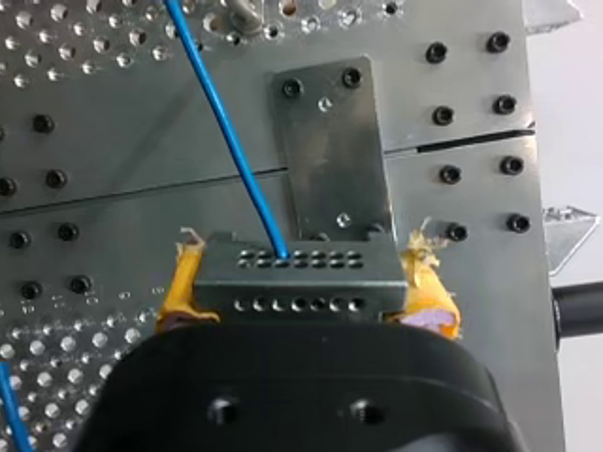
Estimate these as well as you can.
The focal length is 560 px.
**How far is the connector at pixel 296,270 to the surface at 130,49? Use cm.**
about 22.9 centimetres

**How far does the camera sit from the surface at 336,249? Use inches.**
about 4.9 inches

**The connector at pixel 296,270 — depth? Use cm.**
about 11.7 centimetres

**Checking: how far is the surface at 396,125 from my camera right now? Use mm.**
about 293 millimetres

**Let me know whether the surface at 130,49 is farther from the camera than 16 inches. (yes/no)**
no

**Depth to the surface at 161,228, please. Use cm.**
about 31.5 centimetres

